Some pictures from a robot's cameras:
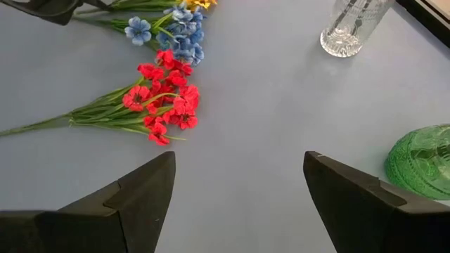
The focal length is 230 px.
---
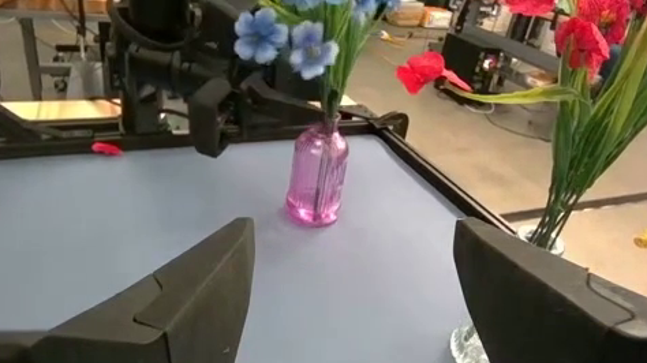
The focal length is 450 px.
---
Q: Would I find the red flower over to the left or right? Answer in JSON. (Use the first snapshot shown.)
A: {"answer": "left"}
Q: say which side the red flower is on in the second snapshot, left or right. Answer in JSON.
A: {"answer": "right"}
